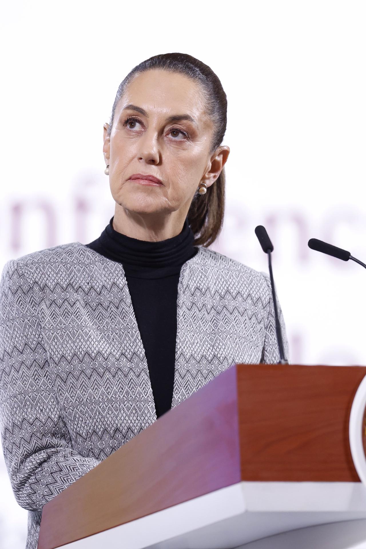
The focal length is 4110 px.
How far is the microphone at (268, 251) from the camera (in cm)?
550.2
